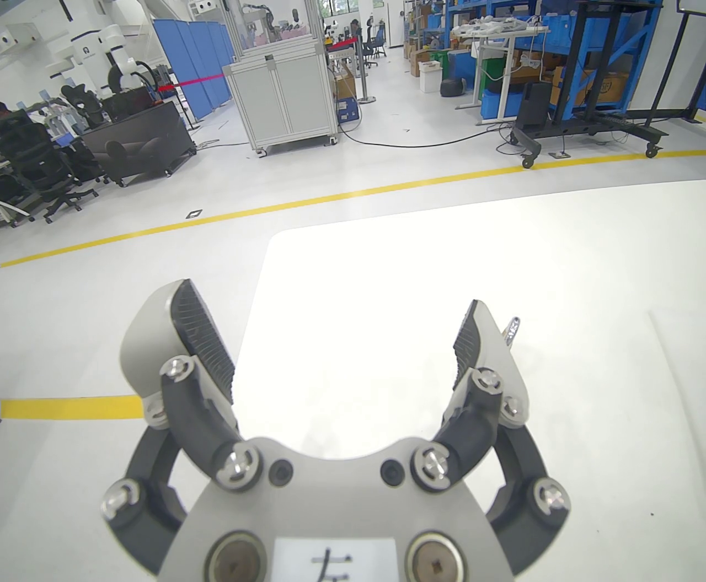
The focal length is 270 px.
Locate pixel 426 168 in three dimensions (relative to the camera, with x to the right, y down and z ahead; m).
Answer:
(0.677, -1.008, 2.128)

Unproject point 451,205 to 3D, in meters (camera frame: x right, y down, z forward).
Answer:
(0.706, -0.571, 1.712)

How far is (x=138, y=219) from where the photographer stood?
8.293 feet

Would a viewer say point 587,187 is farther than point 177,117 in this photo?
No

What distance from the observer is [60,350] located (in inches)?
57.00

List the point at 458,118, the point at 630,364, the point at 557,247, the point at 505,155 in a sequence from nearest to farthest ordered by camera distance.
1. the point at 630,364
2. the point at 557,247
3. the point at 505,155
4. the point at 458,118

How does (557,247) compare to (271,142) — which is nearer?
(557,247)

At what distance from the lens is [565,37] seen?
1.808 m

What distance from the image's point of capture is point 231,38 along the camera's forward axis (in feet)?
7.414

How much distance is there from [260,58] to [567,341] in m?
3.242

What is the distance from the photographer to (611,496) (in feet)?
0.568

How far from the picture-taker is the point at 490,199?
66.10 inches

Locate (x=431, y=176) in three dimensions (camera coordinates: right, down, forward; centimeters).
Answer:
(67.9, -90.4, 202.6)

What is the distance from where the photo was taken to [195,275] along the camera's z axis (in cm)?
169.7

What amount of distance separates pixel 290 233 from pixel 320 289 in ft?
0.517

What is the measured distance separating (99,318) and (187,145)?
10.367 feet

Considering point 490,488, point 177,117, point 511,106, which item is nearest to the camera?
point 490,488

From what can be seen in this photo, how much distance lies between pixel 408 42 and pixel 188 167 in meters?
7.019

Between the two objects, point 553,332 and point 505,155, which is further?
point 505,155

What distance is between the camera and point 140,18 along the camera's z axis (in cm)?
519.0

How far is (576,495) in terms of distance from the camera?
18.0cm

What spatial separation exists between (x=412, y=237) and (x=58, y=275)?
3.031 meters

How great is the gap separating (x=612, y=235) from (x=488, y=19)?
328.4 centimetres
